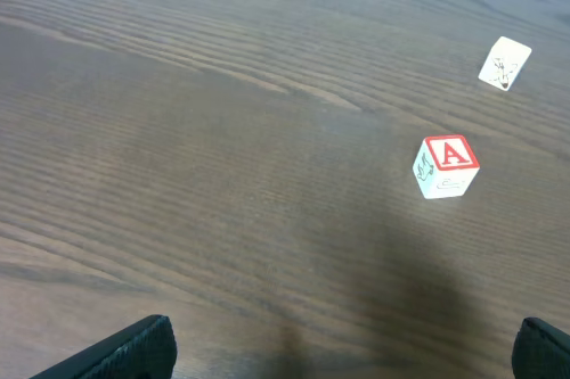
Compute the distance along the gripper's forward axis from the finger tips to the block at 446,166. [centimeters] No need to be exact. Approx. 15 cm
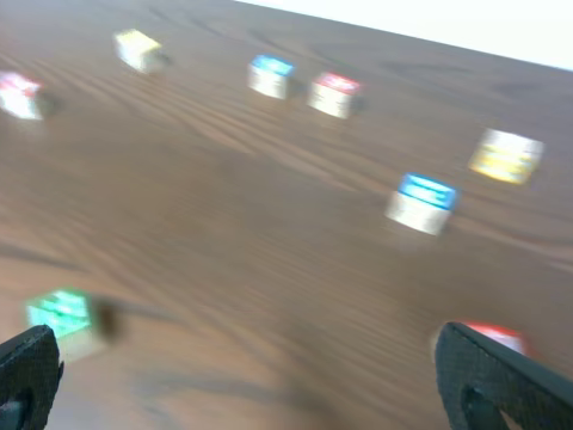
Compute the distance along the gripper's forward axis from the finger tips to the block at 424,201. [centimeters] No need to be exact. Approx. 20 cm
